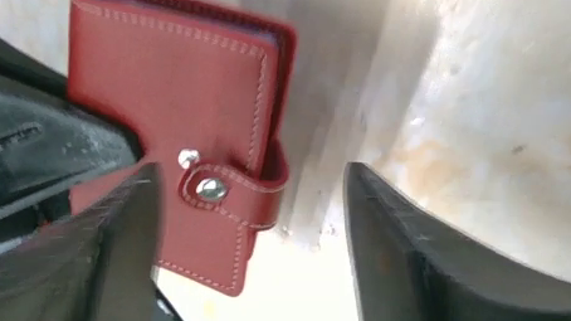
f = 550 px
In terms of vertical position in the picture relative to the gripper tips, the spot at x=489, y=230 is further down.
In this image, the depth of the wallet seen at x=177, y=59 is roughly 170 millimeters.
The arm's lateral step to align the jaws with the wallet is 24 millimeters left.
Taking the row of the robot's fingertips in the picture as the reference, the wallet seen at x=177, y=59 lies above it.
